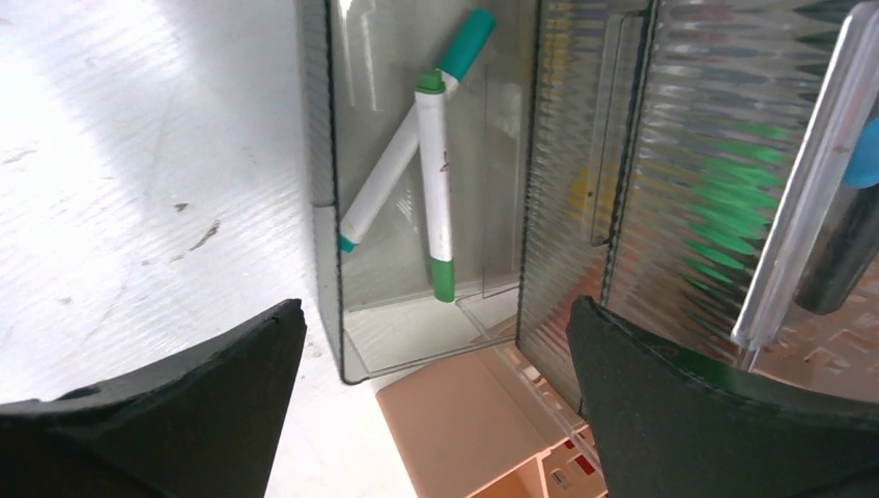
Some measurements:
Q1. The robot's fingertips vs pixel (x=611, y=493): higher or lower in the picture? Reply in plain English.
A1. In the picture, the robot's fingertips appear higher than pixel (x=611, y=493).

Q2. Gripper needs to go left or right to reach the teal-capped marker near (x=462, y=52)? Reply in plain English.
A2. To bring the tool in line with the teal-capped marker near (x=462, y=52), nudge it right.

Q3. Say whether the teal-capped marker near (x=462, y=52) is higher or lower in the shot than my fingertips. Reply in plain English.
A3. The teal-capped marker near (x=462, y=52) is higher in the shot.

